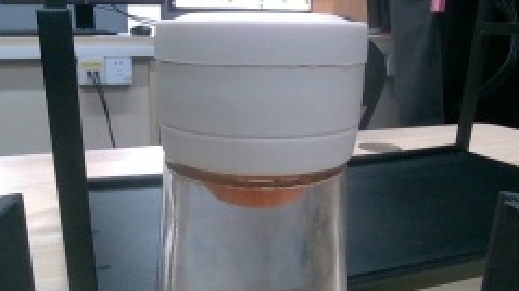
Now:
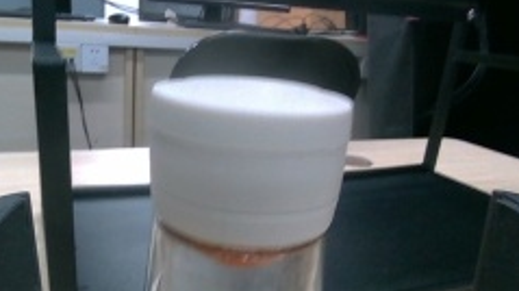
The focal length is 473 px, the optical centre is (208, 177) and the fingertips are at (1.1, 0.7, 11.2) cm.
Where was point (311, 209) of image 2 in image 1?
[329, 133]
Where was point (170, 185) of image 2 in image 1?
[176, 117]
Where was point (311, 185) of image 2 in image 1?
[328, 105]
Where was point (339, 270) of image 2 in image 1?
[369, 245]
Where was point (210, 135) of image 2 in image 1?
[215, 54]
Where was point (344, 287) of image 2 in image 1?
[375, 260]
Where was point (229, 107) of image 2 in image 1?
[232, 21]
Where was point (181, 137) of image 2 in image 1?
[185, 62]
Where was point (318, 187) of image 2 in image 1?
[335, 109]
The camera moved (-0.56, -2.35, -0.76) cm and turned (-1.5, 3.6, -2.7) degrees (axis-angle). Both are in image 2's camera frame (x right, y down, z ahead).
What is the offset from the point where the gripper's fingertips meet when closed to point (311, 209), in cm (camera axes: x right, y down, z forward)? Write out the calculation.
Same point in image 1: (329, 133)
Lens distortion: small
With the camera's turn undone = (329, 133) rotated by (1.5, -3.6, 2.7) degrees = (300, 126)
Parallax in y = 126 − 209 = -83 px
Pixels from centre = 126 − 177 = -51 px
Depth = (focal length × move down − pixels from centre × move ahead) ÷ parallax = (473 × (-2.35) − (-51) × (-0.76)) ÷ (-83) = (-1111.55 − 38.76) ÷ (-83) = -1150.31 ÷ (-83) = 13.9 cm
Right of the camera = (x − centre x) × depth ÷ focal length = (311 − 208) × 13.9 ÷ 473 = 3.0 cm
Down from the camera = (y − centre y) × depth ÷ focal length = (209 − 177) × 13.9 ÷ 473 = 0.9 cm
From the fingertips = (right, down, depth) − fingertips = (3.0, 0.9, 13.9) − (1.1, 0.7, 11.2) = (1.9, 0.2, 2.7) cm
Would the fingertips close on that exact spot? no
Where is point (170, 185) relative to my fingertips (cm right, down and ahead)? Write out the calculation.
Same point in image 1: (176, 117)
Lens distortion: small
With the camera's turn undone = (176, 117) rotated by (1.5, -3.6, 2.7) degrees = (149, 102)
Parallax in y = 102 − 185 = -83 px
Pixels from centre = 102 − 177 = -75 px
Depth = (focal length × move down − pixels from centre × move ahead) ÷ parallax = (473 × (-2.35) − (-75) × (-0.76)) ÷ (-83) = (-1111.55 − 57) ÷ (-83) = -1168.55 ÷ (-83) = 14.1 cm
Right of the camera = (x − centre x) × depth ÷ focal length = (170 − 208) × 14.1 ÷ 473 = -1.1 cm
Down from the camera = (y − centre y) × depth ÷ focal length = (185 − 177) × 14.1 ÷ 473 = 0.2 cm
From the fingertips = (right, down, depth) − fingertips = (-1.1, 0.2, 14.1) − (1.1, 0.7, 11.2) = (-2.2, -0.5, 2.9) cm
Would the fingertips close on that exact spot? no
